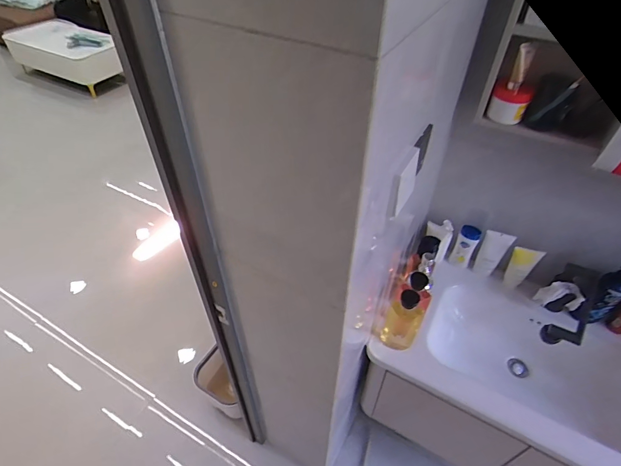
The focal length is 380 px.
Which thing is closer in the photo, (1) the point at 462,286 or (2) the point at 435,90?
(2) the point at 435,90

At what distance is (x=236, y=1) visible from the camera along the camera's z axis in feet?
1.208

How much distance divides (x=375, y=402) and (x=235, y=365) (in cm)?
55.0

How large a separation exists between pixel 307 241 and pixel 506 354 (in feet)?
3.373

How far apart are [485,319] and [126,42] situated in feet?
4.165

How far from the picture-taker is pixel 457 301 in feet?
4.179

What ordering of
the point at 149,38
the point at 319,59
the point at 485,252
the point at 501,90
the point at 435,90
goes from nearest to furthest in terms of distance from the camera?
the point at 319,59 → the point at 149,38 → the point at 501,90 → the point at 435,90 → the point at 485,252

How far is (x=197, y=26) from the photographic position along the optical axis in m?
0.413

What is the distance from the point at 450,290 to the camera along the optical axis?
128.2 cm

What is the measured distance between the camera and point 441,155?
1.023 metres

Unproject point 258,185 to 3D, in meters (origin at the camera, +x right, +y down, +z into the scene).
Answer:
(-0.078, -0.072, 0.569)

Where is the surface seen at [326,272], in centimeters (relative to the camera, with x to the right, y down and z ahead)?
(2.6, 6.3, 59.8)

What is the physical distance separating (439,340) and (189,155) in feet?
3.663

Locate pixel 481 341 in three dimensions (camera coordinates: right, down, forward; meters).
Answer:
(0.585, 0.372, 1.286)

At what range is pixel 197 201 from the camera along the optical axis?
63.1 cm

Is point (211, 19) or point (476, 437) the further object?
point (476, 437)

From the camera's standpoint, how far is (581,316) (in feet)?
4.130

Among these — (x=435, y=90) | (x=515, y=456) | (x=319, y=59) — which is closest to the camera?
(x=319, y=59)

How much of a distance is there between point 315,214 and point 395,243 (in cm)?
57.8

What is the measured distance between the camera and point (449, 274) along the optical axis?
1.289m

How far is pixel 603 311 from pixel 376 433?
1.204m

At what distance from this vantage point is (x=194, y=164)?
574mm

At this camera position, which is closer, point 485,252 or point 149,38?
point 149,38
